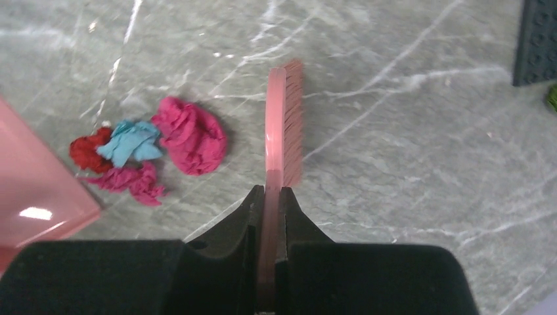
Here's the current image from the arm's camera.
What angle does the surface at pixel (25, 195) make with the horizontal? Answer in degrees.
11

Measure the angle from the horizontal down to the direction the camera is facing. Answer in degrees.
65

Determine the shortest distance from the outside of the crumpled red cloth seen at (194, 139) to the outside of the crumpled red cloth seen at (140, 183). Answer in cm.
2.3

